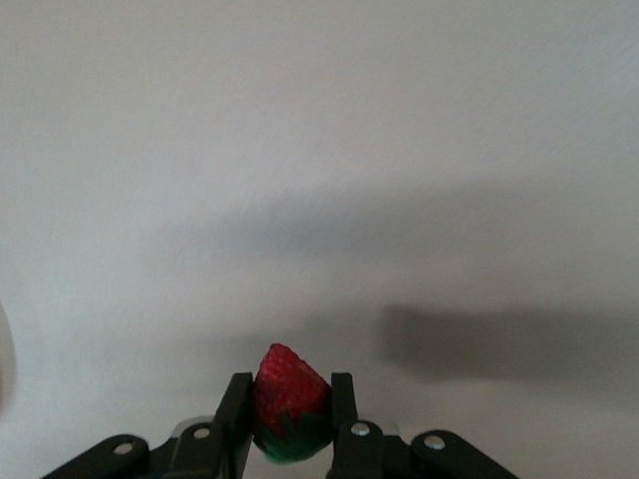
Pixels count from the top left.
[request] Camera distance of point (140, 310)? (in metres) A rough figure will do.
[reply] About 0.26 m
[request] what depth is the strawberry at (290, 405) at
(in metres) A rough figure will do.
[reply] About 0.14 m
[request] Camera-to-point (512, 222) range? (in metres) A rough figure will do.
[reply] About 0.16 m
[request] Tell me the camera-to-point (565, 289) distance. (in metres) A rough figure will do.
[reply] About 0.16 m
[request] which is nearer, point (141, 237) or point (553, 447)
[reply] Point (553, 447)
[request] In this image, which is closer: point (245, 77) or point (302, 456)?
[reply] Point (302, 456)
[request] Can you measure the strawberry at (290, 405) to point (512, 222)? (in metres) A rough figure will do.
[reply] About 0.10 m
